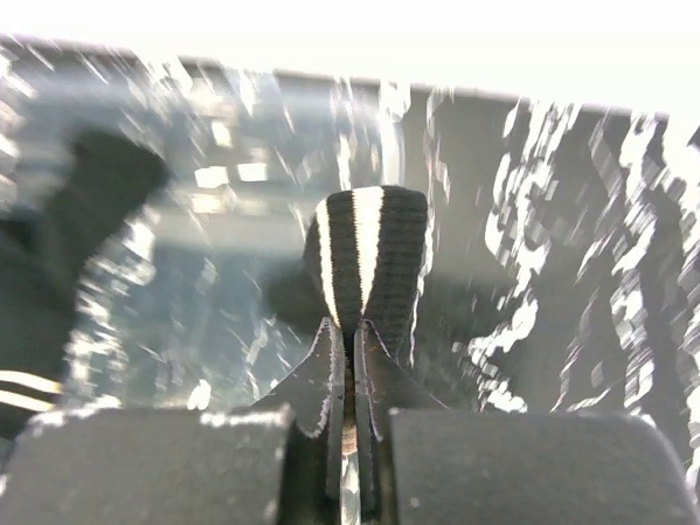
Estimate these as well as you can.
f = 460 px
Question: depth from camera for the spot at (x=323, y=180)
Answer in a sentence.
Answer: I'd estimate 39 cm.

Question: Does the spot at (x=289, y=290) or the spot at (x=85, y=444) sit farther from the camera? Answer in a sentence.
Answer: The spot at (x=289, y=290) is more distant.

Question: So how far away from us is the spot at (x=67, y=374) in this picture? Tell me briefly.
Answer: Estimated at 36 cm.

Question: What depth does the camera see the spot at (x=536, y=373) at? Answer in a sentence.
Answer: It's roughly 36 cm from the lens.

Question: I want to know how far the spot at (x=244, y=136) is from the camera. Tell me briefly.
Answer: Maybe 40 cm.

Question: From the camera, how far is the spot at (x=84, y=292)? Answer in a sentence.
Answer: Its depth is about 38 cm.

